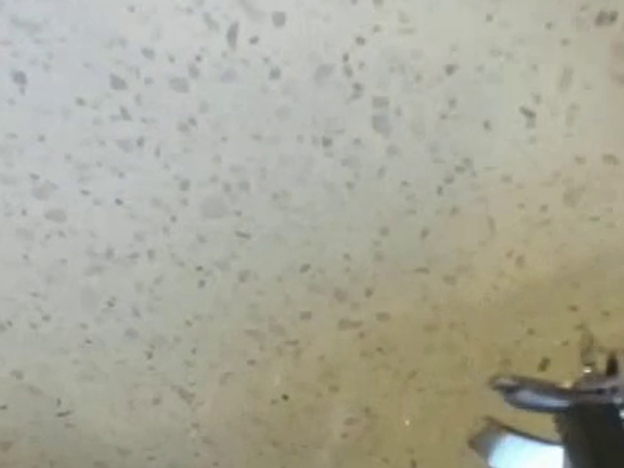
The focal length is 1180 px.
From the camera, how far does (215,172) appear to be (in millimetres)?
258

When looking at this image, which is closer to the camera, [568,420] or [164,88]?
[568,420]

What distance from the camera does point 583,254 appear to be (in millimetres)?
257

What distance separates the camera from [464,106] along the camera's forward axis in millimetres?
243

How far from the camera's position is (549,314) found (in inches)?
10.46

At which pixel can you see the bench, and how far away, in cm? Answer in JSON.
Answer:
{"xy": [257, 181], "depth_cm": 25.8}

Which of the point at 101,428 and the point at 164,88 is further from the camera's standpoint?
the point at 101,428

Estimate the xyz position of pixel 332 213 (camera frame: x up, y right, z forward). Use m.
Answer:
(0.004, 0.005, 0.260)

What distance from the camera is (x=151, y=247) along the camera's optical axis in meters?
0.270

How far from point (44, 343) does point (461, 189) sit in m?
0.108

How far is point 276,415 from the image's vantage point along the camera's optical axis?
0.952 feet

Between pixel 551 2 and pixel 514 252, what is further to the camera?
pixel 514 252

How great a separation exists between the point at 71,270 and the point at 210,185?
4.1cm

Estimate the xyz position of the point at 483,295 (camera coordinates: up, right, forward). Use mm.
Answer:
(-14, 39, 265)

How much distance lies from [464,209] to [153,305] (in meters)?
0.077

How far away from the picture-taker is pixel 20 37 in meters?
0.249

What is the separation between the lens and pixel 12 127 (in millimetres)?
260

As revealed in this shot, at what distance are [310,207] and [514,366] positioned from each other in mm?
62
